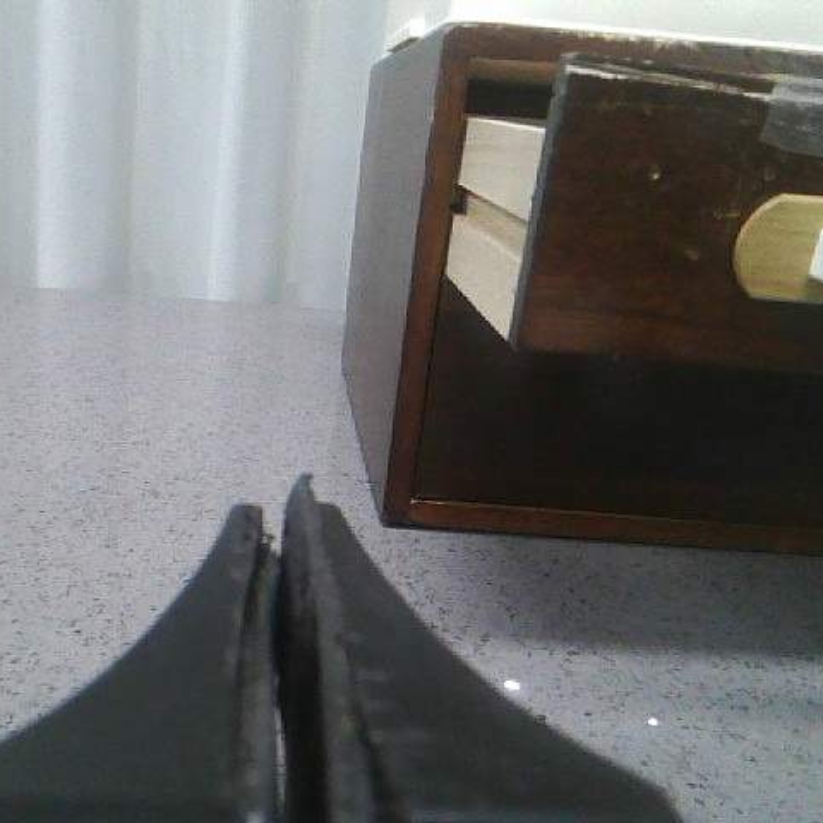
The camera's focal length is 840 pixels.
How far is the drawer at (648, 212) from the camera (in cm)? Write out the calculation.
Physical size ≈ 7.7 cm
Edges: (637, 356), (660, 66)
Apparent size = √((660 - 637)² + (356 - 66)²) = 291 px
Distance = focal length × physical size / apparent size = 840 × 7.7 / 291 = 22.2 cm
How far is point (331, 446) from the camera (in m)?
0.464
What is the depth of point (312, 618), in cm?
9.5
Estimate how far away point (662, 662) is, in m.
0.296
